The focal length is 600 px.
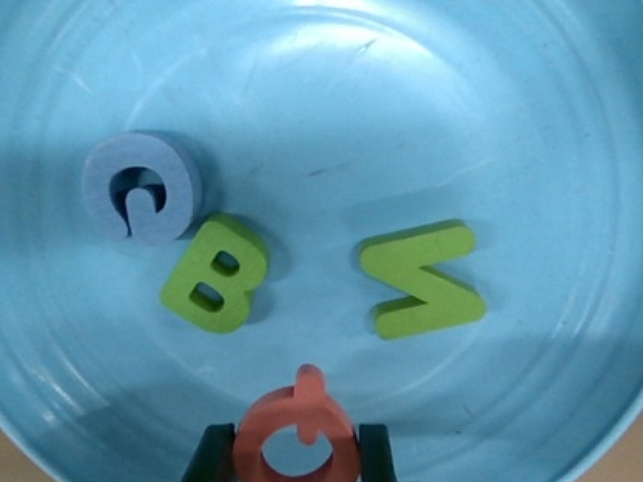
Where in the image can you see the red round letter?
(296, 450)

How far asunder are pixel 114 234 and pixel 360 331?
0.075 meters

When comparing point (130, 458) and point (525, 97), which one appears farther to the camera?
point (130, 458)

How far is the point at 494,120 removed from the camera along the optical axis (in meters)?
0.156

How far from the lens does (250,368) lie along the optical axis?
0.601 ft

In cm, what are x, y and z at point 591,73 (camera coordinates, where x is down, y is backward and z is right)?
(-4.1, -14.5, 6.7)

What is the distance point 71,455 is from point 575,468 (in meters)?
0.144

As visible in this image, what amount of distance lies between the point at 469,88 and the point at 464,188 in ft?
0.088

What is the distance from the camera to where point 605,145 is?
0.152 metres

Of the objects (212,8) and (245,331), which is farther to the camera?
(245,331)

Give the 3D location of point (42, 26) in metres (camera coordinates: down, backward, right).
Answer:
(-0.053, -0.148, -0.069)

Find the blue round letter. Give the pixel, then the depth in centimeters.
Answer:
(144, 187), 16.4 centimeters

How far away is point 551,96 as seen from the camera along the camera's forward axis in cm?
15.1

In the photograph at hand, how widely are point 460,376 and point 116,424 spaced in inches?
4.17

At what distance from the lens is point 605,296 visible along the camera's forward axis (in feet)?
0.534

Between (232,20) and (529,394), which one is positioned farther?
(529,394)

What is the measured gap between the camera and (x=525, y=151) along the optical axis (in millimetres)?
157

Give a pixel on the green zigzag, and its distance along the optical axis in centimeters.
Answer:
[423,277], 16.3 centimeters

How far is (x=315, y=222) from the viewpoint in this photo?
168 mm

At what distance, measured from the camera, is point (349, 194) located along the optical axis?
16.5 centimetres
